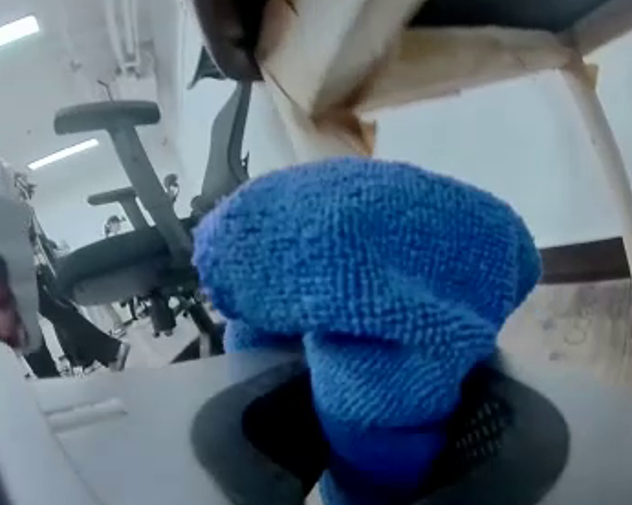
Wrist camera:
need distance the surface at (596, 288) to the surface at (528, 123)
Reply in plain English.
About 12.7 inches, straight-line.
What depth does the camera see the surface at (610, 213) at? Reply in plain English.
Close to 11.0 inches.
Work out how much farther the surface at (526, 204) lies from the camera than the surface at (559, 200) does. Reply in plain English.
2.3 inches farther.
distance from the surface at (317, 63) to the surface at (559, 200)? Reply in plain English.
I'd say 19.1 inches.
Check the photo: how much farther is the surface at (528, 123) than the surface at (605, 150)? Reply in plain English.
Around 6.1 inches, I think.
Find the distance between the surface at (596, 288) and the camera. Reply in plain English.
Estimated at 13.2 inches.
